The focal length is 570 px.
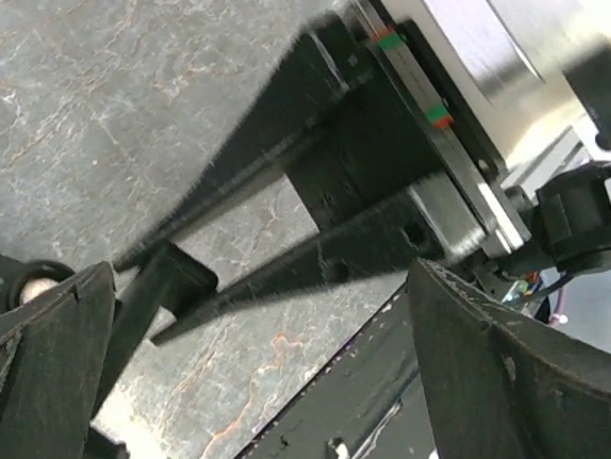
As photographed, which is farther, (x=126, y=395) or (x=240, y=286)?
(x=126, y=395)

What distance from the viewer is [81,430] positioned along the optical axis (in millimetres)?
123

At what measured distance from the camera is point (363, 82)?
0.499 feet

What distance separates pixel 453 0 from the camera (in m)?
0.097

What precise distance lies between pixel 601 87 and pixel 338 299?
15.21 inches

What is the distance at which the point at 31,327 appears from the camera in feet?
0.321

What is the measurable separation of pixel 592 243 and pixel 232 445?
0.333m

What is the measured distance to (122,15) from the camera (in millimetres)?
430

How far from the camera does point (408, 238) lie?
15.1 cm

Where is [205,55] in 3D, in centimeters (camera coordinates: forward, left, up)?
(46.7, 8.4, 14.6)

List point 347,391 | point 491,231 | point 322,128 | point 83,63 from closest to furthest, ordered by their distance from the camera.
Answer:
point 491,231
point 322,128
point 83,63
point 347,391

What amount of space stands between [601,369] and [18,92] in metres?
0.382

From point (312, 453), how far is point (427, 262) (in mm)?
314

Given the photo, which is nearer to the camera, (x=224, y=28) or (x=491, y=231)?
(x=491, y=231)

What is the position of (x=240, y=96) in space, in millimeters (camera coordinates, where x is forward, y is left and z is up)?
(476, 56, 113)

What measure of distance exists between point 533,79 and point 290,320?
0.360m

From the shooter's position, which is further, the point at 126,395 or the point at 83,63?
the point at 83,63

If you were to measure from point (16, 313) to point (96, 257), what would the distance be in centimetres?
27.1

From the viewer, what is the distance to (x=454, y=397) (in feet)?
0.382

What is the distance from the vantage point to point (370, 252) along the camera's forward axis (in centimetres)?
16.2

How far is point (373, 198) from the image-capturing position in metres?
0.180

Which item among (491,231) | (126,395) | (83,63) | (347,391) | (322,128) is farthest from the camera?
(347,391)

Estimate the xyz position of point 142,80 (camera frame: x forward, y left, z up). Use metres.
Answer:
(0.424, 0.125, 0.114)
